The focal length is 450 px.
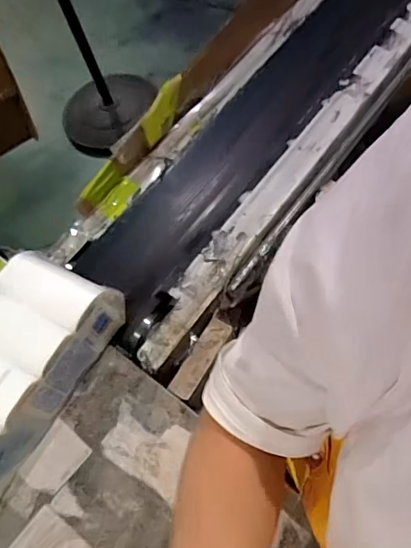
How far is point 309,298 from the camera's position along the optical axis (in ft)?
0.675

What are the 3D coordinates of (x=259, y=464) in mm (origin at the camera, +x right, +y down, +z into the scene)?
(36, 124, 278)

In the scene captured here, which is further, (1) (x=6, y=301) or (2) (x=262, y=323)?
(1) (x=6, y=301)

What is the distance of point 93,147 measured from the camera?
200.9 cm

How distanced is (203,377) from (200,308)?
0.093 meters

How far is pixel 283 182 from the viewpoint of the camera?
0.694m

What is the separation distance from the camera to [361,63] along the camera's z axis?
0.809 m

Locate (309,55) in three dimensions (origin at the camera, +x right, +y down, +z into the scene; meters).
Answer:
(0.205, -0.411, 0.870)

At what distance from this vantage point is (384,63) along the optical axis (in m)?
0.813

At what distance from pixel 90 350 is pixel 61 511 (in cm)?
18.9

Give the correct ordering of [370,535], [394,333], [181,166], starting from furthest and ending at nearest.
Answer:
[181,166] > [370,535] > [394,333]

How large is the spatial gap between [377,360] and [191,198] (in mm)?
540

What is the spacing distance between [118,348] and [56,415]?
112 millimetres

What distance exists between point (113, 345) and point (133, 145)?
0.309 meters

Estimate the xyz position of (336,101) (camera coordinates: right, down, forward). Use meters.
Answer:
(0.228, -0.289, 0.766)

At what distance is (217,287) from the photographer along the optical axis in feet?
2.029

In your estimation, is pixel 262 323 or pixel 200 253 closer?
pixel 262 323

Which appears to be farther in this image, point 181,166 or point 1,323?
point 181,166

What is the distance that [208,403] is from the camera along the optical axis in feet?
0.960

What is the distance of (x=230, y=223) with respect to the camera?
665 mm

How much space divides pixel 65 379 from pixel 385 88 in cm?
69.6

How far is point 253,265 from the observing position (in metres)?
0.608

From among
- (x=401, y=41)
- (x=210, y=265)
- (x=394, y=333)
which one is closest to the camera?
(x=394, y=333)
